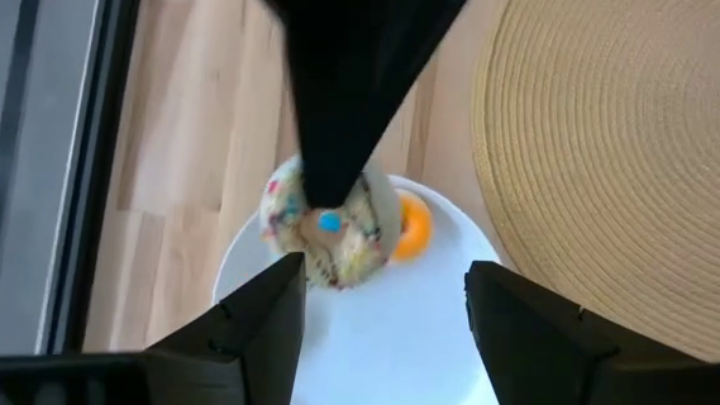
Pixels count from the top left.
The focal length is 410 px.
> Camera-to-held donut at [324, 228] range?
Around 131 millimetres
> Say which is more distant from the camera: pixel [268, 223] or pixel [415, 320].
Pixel [415, 320]
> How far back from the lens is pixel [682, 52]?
Around 259 millimetres
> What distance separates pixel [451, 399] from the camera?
Around 262 millimetres
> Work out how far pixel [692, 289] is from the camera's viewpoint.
Around 248 millimetres
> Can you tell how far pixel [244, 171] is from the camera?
Around 300 millimetres
